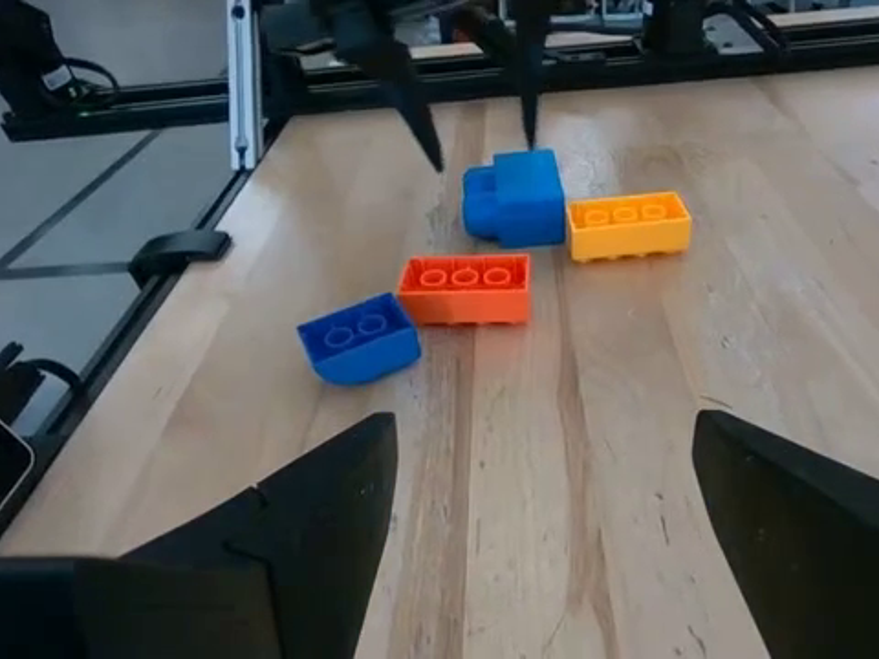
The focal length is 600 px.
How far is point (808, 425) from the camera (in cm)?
23.6
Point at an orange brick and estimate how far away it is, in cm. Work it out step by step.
Pixel: (466, 290)
Opposite edges: (398, 289), (530, 289)
Span in pixels = 530 − 398 = 132 px
Real span ≈ 6.6 cm
Distance from the camera = focal length × real span ÷ span in pixels = 600 × 6.6 ÷ 132 = 30.0 cm
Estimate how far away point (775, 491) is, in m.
0.080
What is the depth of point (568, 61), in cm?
52.6
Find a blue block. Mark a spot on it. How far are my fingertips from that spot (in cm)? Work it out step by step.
Where the fingertips would meet: pixel (544, 436), depth ≈ 10.9 cm
Blue block: pixel (359, 341), depth ≈ 27.2 cm
Ahead = object depth − fingertip depth = 27.2 − 10.9 = 16.3 cm
Right of the fingertips ≈ -6.8 cm
Down from the fingertips ≈ -1.6 cm
Distance = √(ahead² + right² + down²) = √(16.3² + (-6.8)² + (-1.6)²) = 17.7 cm
